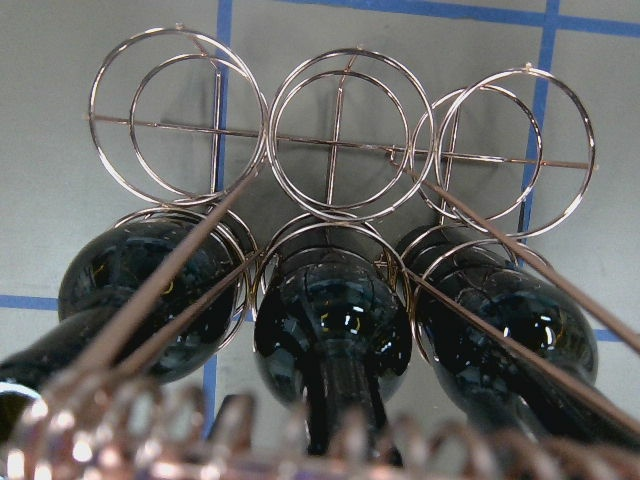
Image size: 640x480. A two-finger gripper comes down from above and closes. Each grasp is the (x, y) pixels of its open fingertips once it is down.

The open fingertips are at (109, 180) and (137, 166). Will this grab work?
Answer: Yes

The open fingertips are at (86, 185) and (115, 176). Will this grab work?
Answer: No

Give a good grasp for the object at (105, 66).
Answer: [[81, 148], [121, 136]]

